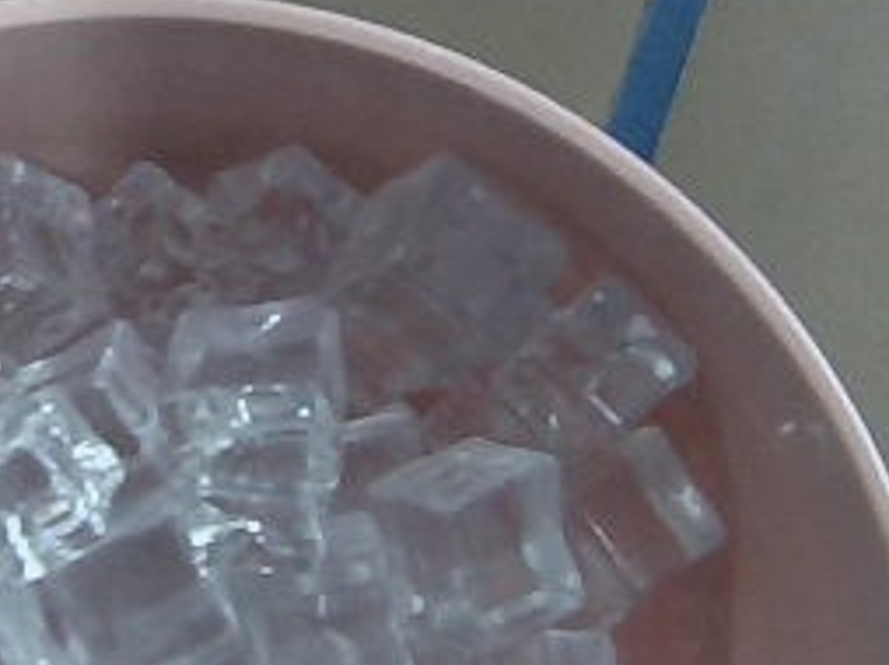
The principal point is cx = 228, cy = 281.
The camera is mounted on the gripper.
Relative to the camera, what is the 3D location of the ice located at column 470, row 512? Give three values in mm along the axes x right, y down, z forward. (35, 33, 234)
